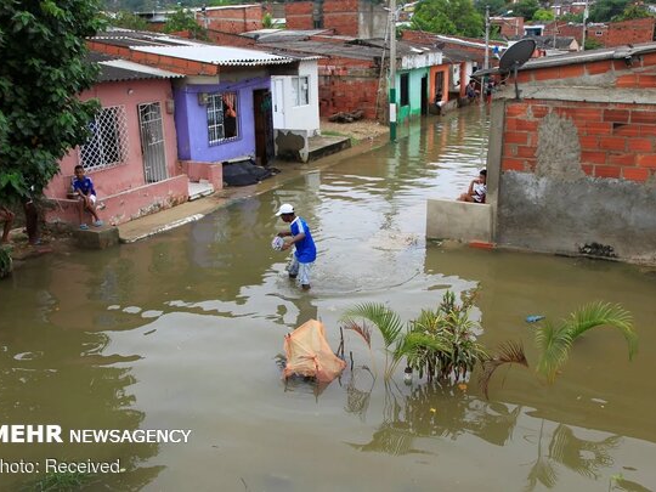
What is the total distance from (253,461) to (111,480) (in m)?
1.08

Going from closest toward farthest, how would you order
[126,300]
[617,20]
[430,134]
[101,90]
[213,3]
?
[126,300] < [101,90] < [430,134] < [617,20] < [213,3]

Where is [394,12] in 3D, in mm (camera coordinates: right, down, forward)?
(2201, -7746, 21713)

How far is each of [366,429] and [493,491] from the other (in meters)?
1.25

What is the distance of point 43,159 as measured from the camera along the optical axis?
8200mm

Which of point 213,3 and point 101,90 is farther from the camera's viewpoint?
point 213,3

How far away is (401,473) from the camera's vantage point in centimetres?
510

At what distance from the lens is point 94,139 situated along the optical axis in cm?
1277

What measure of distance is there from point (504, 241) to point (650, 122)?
2.74 m

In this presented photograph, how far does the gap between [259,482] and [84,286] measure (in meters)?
5.30

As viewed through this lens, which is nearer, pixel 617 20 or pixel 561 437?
pixel 561 437

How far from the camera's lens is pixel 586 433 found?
5.59 meters

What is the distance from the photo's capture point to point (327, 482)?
16.3 ft

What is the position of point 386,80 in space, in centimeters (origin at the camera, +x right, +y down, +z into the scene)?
(232, -651, 2576)

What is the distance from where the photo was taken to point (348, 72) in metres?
26.4

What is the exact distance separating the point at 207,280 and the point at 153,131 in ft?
20.4

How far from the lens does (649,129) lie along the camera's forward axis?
29.7 feet

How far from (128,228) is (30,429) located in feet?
21.2

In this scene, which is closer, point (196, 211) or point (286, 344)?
point (286, 344)

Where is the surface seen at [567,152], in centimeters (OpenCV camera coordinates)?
(355, -138, 962)

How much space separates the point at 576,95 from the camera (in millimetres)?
9372

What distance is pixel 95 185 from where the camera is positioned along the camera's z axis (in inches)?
502

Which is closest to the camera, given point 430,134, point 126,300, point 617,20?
point 126,300
